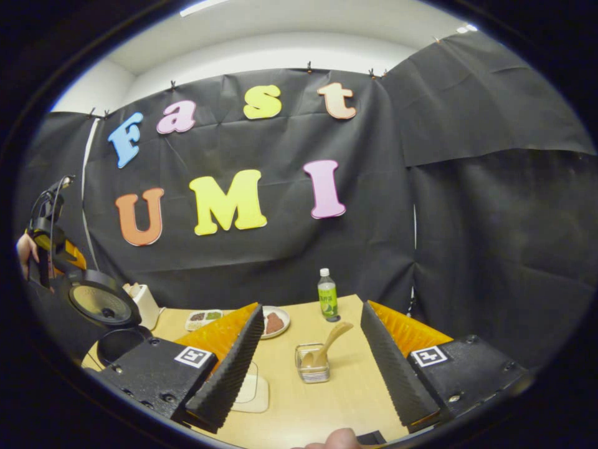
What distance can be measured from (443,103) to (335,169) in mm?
688

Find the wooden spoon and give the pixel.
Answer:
(326, 345)

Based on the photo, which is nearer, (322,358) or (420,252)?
(322,358)

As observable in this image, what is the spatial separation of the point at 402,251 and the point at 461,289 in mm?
397

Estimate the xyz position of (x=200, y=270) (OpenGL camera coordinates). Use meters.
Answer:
(-0.478, -0.249, -0.856)

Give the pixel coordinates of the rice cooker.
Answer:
[104,312]

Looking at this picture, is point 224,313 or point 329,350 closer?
point 329,350

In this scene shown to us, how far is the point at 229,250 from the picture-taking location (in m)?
0.887

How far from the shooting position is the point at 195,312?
71.3 cm

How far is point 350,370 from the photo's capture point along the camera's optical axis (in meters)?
0.362

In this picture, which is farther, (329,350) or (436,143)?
(436,143)

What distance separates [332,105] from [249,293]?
120.0 centimetres

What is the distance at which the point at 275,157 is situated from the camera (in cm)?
90.3

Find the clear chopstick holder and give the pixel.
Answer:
[313, 365]

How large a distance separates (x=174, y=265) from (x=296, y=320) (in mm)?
651

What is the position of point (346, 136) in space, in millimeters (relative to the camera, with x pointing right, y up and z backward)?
(235, 511, -917)

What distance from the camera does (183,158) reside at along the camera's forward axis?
0.833 meters

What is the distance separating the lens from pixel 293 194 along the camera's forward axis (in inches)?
35.82

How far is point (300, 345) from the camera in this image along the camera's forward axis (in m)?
0.403

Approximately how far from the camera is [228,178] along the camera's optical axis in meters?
0.881
